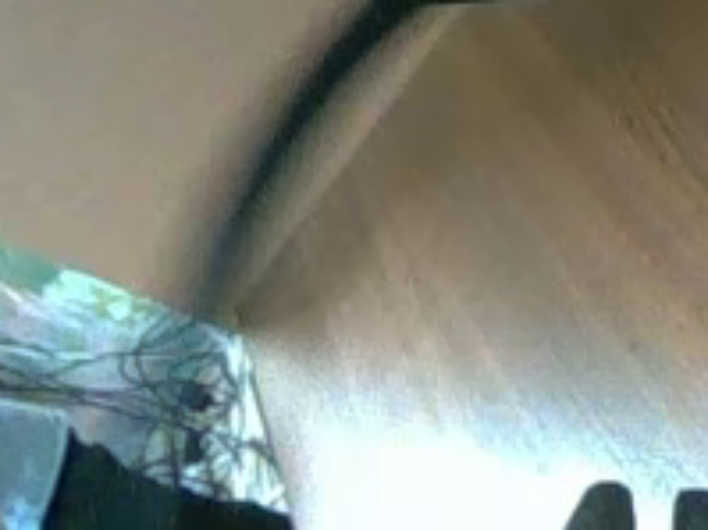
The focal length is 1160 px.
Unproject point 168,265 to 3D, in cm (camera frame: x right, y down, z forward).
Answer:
(-15.0, -0.3, 106.5)

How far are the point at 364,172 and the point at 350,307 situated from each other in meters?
0.14

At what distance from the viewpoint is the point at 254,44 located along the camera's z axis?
3.223 ft

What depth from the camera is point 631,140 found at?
752mm

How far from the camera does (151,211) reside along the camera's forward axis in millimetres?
1034

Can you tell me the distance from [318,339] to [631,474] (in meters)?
0.39

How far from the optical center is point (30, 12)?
3.041ft

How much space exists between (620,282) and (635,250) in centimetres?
2.2

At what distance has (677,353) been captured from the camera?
2.117ft

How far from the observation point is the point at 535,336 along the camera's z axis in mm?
755

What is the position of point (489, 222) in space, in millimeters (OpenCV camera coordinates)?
(99, -30, 851)

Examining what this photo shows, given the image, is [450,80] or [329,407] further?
[450,80]

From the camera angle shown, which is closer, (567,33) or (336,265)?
(567,33)

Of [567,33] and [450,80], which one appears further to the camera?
[450,80]

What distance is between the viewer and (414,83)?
1033 mm

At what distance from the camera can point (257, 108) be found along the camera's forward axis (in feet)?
3.32

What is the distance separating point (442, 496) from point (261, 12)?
0.43 m

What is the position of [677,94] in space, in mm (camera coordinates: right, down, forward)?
(209, -110, 732)

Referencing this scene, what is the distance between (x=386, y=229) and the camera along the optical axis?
0.97m

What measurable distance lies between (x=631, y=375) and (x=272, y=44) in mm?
463

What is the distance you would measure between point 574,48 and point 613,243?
0.648 ft
